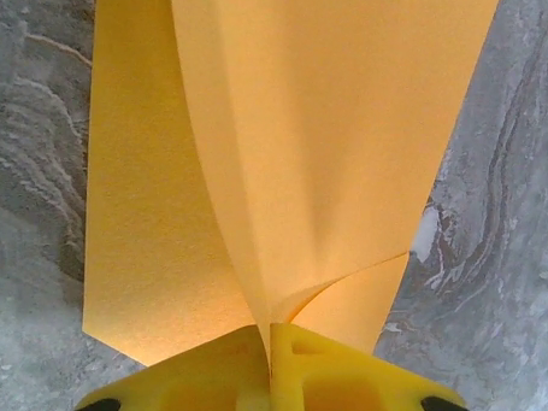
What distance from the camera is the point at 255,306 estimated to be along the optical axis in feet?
0.388

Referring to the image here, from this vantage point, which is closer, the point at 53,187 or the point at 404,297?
the point at 53,187

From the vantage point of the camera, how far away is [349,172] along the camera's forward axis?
113mm

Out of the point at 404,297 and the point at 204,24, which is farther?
the point at 404,297

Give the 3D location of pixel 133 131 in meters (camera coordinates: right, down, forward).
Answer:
(-0.024, -0.013, 0.081)

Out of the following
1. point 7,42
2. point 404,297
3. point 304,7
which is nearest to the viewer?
point 7,42

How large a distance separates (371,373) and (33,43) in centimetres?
7.0

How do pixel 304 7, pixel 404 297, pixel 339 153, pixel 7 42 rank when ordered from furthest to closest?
1. pixel 404 297
2. pixel 339 153
3. pixel 304 7
4. pixel 7 42

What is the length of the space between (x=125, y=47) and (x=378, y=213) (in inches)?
3.21

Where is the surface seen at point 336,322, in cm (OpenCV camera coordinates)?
(1.9, 3.5, 14.4)

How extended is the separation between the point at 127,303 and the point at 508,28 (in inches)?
4.80

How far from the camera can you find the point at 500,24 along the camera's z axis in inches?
4.97

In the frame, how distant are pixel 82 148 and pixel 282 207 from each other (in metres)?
0.045

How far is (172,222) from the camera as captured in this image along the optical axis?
0.093 meters

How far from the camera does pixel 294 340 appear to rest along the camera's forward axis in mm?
83

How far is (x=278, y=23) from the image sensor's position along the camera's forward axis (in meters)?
0.085

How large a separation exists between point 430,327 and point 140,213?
0.444 feet

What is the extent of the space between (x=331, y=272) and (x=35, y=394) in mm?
75

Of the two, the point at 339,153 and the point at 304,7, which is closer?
the point at 304,7

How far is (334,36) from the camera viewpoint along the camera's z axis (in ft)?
0.305

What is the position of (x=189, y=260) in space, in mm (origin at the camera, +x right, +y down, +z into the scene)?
(-18, 12, 100)

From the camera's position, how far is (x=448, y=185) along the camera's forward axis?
14.7 centimetres

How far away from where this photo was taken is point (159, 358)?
0.363 feet
